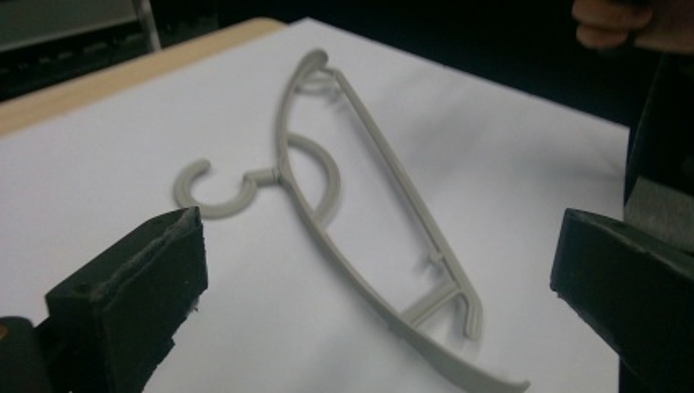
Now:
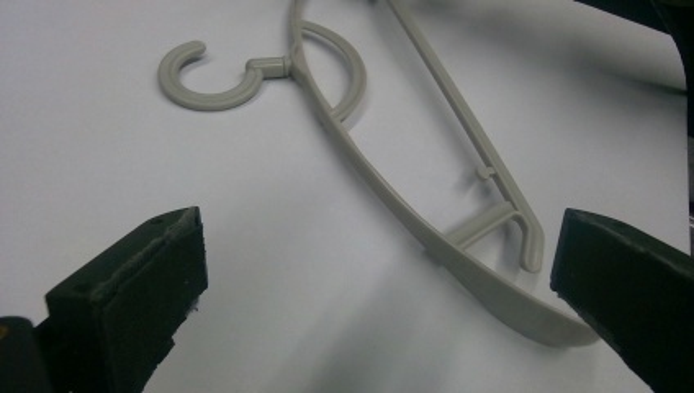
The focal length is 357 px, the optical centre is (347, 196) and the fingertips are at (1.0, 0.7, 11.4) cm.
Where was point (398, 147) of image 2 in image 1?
[367, 240]
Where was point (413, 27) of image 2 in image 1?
[374, 129]
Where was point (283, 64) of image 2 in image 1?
[273, 173]
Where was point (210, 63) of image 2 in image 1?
[214, 176]
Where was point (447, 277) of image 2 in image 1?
[407, 348]
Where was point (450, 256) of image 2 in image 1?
[407, 330]
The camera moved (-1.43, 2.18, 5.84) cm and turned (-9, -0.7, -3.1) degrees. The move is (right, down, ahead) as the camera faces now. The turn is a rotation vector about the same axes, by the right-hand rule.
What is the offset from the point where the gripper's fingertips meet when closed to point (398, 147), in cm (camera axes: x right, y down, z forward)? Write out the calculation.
In image 1: (367, 240)
Lens distortion: small
With the camera's turn undone = (367, 240) rotated by (9, 0.7, 3.1) degrees = (370, 185)
Parallax in y = 185 - 147 = 38 px
Pixels from centre = 185 - 196 = -11 px
Depth = (focal length * move down - pixels from centre * move ahead) / parallax = (357 * 2.18 - (-11) * 5.84) / 38 = (778.26 - (-64.24)) / 38 = 842.5 / 38 = 22.2 cm
Right of the camera = (x - centre x) * depth / focal length = (398 - 347) * 22.2 / 357 = 3.2 cm
Down from the camera = (y - centre y) * depth / focal length = (147 - 196) * 22.2 / 357 = -3.0 cm
From the fingertips = (right, down, depth) - fingertips = (3.2, -3.0, 22.2) - (1.0, 0.7, 11.4) = (2.2, -3.7, 10.8) cm
Between the fingers? no
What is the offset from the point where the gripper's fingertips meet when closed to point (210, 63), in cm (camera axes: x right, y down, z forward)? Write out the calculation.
In image 1: (214, 176)
Lens distortion: small
With the camera's turn undone = (214, 176) rotated by (9, 0.7, 3.1) degrees = (219, 112)
Parallax in y = 112 - 63 = 49 px
Pixels from centre = 112 - 196 = -84 px
Depth = (focal length * move down - pixels from centre * move ahead) / parallax = (357 * 2.18 - (-84) * 5.84) / 49 = (778.26 - (-490.56)) / 49 = 1268.82 / 49 = 25.9 cm
Right of the camera ≈ -10.0 cm
Down from the camera ≈ -9.8 cm
From the fingertips = (right, down, depth) - fingertips = (-10.0, -9.8, 25.9) - (1.0, 0.7, 11.4) = (-11.0, -10.5, 14.5) cm
Between the fingers? no
